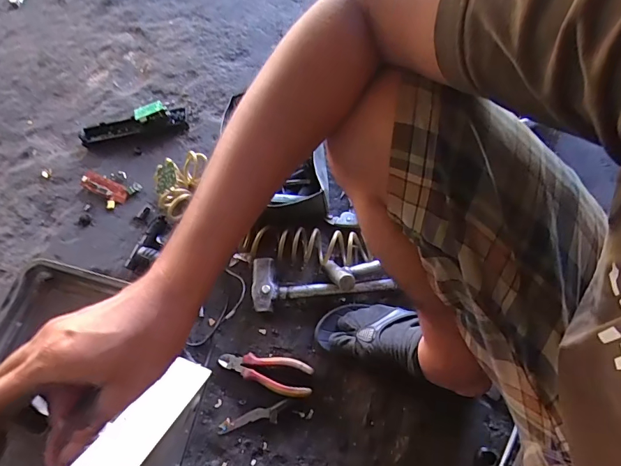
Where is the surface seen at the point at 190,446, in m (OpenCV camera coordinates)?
(-0.210, 0.374, 0.709)

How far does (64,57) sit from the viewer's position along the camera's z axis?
114.8cm

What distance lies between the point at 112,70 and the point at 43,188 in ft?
1.269

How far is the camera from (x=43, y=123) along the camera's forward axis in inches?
41.34

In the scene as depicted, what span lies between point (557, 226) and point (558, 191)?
0.030m

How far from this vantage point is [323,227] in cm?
85.0

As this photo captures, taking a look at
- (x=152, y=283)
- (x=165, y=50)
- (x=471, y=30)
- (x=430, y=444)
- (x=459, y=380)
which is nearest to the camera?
(x=471, y=30)

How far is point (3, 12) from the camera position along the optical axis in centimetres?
125.1

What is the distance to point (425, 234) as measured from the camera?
0.353m

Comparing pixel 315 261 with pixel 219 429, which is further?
pixel 315 261

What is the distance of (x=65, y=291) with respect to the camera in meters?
0.827

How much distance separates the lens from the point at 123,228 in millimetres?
899

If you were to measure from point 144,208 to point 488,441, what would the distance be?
810 millimetres

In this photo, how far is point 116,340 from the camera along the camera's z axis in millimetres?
276

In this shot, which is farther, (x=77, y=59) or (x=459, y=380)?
(x=77, y=59)

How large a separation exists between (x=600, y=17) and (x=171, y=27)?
1.224 meters

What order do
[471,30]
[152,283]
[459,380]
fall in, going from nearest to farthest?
[471,30] → [152,283] → [459,380]

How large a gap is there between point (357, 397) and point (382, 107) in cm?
53.7

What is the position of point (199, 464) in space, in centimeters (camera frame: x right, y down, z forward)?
(-18.9, 39.6, 69.0)

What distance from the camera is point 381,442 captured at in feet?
2.187

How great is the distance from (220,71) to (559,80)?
3.320 ft

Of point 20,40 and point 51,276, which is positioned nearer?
point 51,276

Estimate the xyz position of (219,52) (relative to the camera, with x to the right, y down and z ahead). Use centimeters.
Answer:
(-25.3, -50.2, 112.5)
